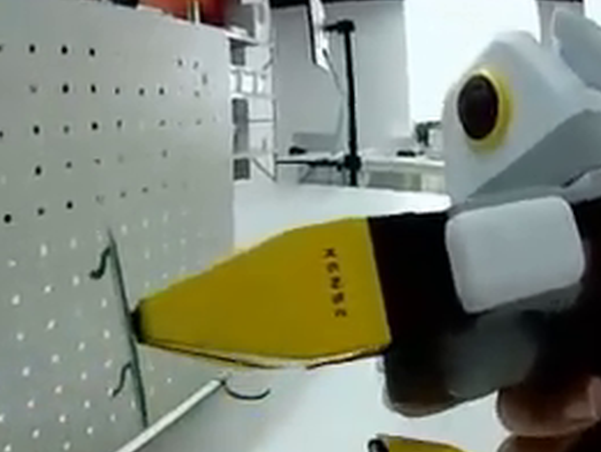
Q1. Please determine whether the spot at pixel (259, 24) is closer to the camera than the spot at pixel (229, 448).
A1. No.

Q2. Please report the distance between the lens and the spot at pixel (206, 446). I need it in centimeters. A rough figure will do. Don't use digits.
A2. Forty-one centimetres.

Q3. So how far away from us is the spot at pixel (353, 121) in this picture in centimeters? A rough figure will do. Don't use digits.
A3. Two hundred twenty-two centimetres.

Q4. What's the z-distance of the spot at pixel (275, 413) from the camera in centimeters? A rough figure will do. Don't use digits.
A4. Forty-seven centimetres.

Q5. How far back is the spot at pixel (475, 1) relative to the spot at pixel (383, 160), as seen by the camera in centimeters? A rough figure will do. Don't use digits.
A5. One hundred forty centimetres.

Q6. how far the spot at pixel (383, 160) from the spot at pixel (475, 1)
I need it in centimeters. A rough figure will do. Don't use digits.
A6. Two hundred ninety-two centimetres.

